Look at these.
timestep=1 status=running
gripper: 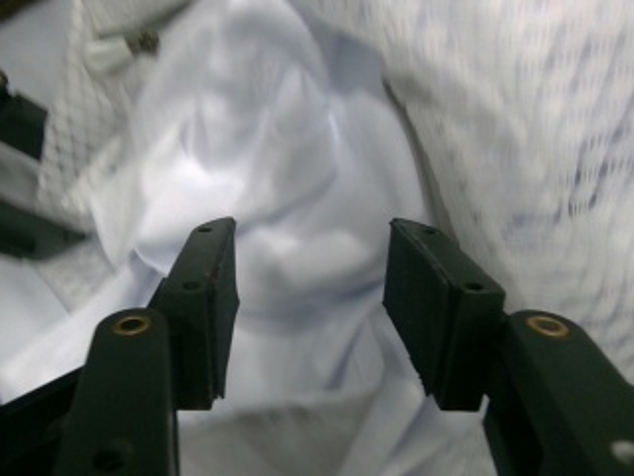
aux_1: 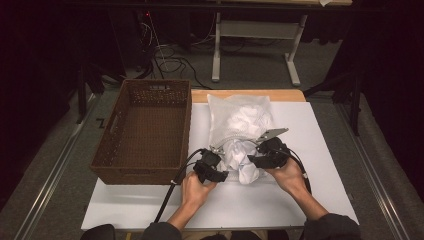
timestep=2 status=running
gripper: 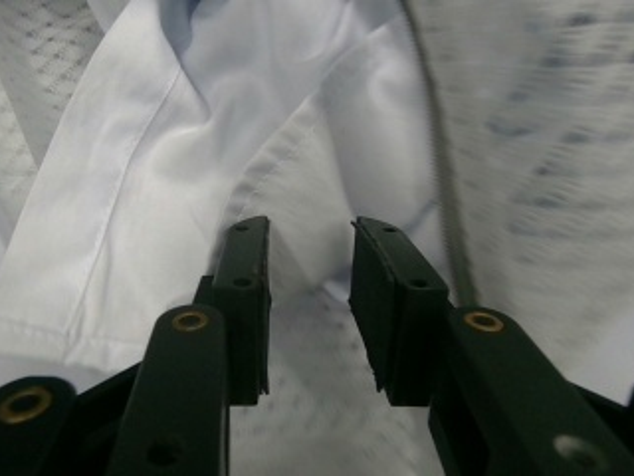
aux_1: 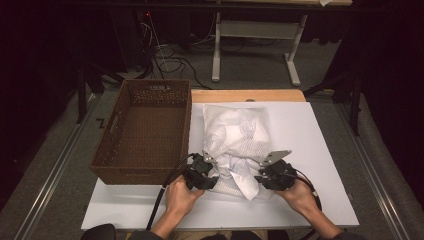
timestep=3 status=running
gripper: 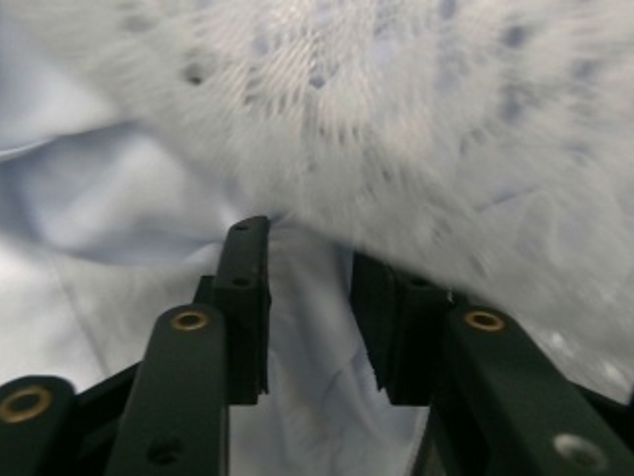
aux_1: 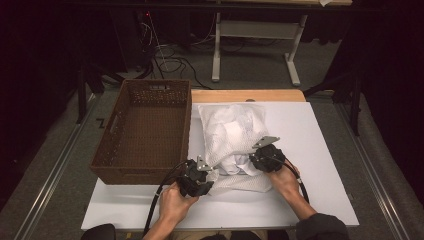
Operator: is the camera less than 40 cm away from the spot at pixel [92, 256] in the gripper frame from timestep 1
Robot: yes
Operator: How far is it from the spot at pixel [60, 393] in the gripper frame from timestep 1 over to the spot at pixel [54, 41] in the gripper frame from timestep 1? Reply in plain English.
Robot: Roughly 21.4 cm.
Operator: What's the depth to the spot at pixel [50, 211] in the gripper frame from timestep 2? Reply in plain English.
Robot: 11.9 cm.
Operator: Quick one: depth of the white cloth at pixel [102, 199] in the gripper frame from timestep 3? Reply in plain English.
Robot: It's about 11.5 cm away.
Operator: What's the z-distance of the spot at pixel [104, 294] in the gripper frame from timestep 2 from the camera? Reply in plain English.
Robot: 11.7 cm from the camera.
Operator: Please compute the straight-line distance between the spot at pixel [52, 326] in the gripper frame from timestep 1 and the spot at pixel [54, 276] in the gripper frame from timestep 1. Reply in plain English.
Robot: The distance is about 2.0 cm.
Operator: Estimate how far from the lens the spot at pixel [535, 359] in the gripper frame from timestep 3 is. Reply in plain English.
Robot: The camera is 6.4 cm from the spot at pixel [535, 359] in the gripper frame from timestep 3.
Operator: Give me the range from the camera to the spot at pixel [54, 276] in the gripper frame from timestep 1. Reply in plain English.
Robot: Depth: 16.7 cm.
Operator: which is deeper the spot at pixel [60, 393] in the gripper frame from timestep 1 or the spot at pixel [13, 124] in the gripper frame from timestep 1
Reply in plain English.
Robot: Probably the spot at pixel [13, 124] in the gripper frame from timestep 1.
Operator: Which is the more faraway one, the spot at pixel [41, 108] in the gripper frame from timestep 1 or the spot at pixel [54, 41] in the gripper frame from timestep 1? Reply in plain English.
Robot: Farther: the spot at pixel [54, 41] in the gripper frame from timestep 1
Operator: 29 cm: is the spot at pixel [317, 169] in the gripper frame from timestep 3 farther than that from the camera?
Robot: no
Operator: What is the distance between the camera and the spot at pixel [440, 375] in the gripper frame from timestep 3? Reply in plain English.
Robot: The camera is 7.6 cm from the spot at pixel [440, 375] in the gripper frame from timestep 3.
